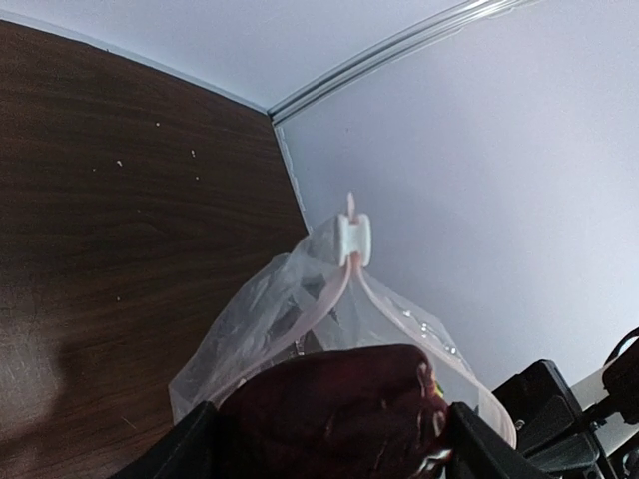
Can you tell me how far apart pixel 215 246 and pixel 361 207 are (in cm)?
29.3

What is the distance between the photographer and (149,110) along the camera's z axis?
1.105 ft

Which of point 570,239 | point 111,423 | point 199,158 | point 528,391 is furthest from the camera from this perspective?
point 570,239

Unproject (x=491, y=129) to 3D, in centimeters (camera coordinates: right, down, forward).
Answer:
(27.0, -19.8, 48.5)

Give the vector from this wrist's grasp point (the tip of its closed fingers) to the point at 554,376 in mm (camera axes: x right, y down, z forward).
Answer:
(130, 20, 61)

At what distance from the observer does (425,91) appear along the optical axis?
1.741ft

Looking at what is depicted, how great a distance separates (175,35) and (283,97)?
0.27 metres

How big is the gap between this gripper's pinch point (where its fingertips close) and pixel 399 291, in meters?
0.47

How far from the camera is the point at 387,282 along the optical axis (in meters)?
0.56

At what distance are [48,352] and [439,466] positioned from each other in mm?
249

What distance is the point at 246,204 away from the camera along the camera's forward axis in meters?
0.45

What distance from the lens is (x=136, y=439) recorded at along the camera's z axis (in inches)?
8.08

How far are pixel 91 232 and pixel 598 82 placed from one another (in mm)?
731

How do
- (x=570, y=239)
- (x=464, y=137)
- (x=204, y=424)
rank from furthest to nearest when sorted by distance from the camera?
(x=464, y=137) > (x=570, y=239) > (x=204, y=424)

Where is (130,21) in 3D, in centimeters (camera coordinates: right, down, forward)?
(-24.1, -27.9, 29.6)

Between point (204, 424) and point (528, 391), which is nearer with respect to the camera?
point (204, 424)

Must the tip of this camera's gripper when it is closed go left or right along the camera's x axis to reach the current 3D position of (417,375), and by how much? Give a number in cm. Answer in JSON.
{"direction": "right", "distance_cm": 2.3}

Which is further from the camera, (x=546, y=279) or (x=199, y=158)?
(x=546, y=279)

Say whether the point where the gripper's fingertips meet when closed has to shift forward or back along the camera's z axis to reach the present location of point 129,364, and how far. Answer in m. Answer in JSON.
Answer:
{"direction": "forward", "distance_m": 0.136}

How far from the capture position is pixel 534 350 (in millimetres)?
457

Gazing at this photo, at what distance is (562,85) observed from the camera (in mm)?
425

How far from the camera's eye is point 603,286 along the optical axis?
40.8 centimetres

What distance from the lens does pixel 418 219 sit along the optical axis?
0.54m

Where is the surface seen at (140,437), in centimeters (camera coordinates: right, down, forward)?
(-14.8, 14.9, 20.9)

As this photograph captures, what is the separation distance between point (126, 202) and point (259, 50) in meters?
0.33

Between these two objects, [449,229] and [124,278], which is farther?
[449,229]

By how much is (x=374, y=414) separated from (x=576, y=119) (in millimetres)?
582
